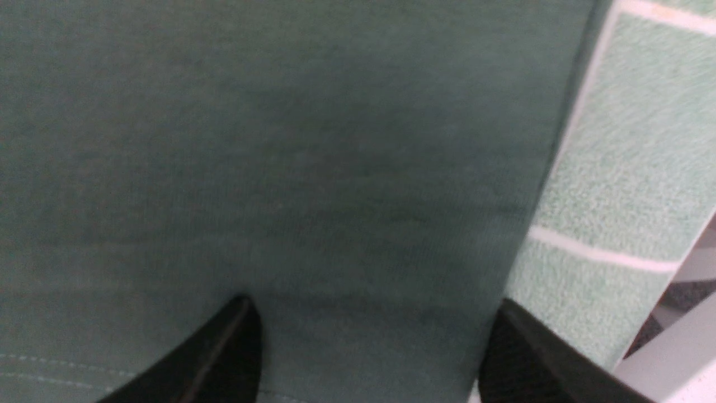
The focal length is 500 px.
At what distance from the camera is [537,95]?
9.6 cm

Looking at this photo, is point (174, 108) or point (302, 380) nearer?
point (174, 108)

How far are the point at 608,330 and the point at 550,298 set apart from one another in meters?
0.018

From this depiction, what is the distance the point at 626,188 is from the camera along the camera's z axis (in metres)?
0.104

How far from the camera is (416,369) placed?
0.120m

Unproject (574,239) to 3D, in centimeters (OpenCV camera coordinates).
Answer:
(4.6, 0.7, 10.8)

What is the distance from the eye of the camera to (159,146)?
0.324ft

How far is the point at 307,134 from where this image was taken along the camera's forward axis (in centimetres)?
9.9

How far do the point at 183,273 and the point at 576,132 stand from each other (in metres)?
0.086

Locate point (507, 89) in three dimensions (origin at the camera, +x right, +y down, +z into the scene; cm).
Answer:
(2.8, -2.2, 9.6)

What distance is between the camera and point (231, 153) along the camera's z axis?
0.100 meters

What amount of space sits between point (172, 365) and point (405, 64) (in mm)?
67

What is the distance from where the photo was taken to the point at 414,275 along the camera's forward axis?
0.111 meters

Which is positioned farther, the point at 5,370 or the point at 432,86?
the point at 5,370

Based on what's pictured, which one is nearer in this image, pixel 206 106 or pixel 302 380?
pixel 206 106

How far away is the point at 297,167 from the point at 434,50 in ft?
0.114

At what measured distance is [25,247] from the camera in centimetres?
10.6

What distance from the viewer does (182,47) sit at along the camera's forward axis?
0.092 meters

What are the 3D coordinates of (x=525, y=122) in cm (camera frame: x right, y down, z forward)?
(3.2, -1.7, 9.8)

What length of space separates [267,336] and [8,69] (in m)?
0.073

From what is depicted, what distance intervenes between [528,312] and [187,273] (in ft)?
0.241
